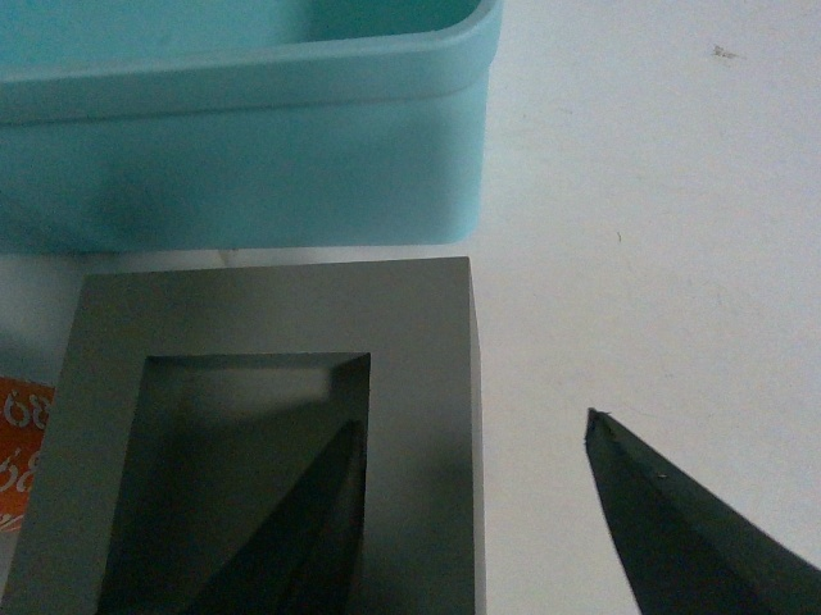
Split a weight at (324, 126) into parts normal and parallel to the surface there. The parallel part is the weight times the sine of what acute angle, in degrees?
Approximately 85 deg
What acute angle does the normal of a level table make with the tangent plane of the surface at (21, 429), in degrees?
Approximately 1 deg
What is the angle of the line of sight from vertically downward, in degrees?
Approximately 21 deg
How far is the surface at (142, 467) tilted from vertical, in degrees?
Approximately 17 deg
